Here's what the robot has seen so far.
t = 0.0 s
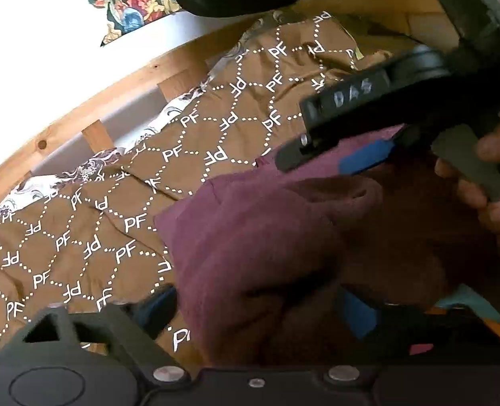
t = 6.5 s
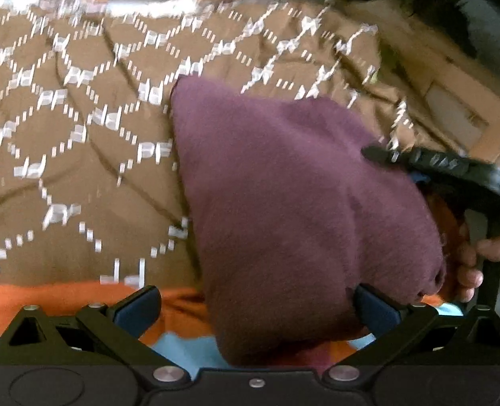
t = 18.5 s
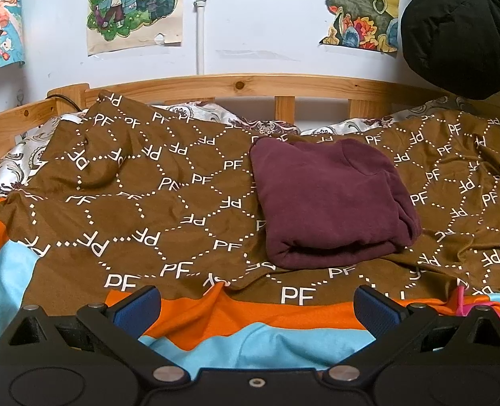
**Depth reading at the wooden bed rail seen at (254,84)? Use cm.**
63.8cm.

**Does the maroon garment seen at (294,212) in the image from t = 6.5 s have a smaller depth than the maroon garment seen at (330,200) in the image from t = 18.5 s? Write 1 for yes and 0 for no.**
1

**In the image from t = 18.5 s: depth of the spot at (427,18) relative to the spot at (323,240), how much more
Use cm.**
10.7cm.

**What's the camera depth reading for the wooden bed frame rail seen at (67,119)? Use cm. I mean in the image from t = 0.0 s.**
49.1cm.

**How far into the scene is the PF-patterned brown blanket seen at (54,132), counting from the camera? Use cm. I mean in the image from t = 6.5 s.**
22.7cm.

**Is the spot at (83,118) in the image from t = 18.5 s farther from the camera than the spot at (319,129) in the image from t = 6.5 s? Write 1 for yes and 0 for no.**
1

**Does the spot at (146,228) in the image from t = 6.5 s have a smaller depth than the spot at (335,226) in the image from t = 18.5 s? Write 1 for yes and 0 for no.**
1

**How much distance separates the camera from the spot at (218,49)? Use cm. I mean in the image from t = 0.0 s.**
59.2cm.

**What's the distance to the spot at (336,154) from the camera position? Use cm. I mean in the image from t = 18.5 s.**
45.8cm.

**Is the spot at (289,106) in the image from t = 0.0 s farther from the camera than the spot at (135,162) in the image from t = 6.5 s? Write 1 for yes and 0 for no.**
1

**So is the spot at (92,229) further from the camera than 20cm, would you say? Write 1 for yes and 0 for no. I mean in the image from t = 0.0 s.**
1

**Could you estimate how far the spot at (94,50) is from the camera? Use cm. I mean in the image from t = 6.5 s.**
29.6cm.

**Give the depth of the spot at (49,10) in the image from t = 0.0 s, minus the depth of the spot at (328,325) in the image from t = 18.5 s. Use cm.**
20.5cm.

